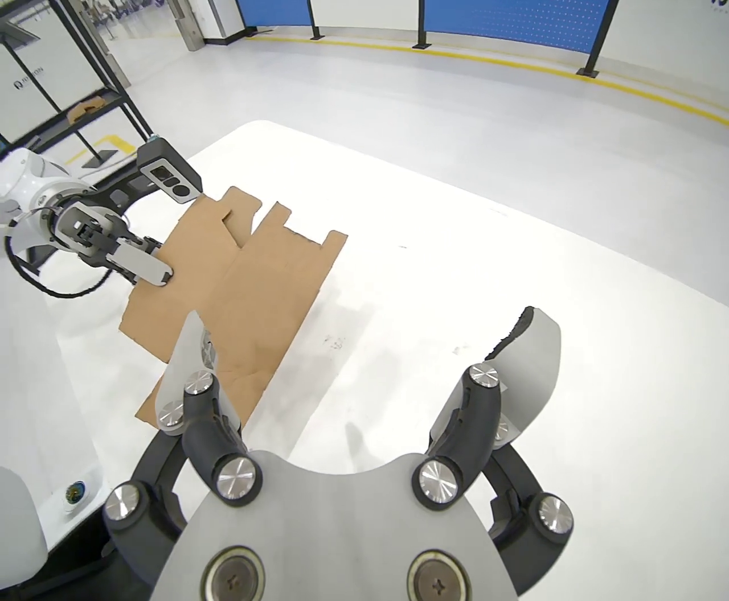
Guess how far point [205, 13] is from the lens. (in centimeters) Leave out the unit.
334.4

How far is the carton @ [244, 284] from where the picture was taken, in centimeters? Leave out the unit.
25.1

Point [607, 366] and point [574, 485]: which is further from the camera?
point [607, 366]

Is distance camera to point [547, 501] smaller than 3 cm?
No.

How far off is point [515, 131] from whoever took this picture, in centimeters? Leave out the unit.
150.0

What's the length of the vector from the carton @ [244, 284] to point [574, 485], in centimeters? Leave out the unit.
33.5

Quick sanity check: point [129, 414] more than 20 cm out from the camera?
Yes.

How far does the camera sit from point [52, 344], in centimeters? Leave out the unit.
123.1

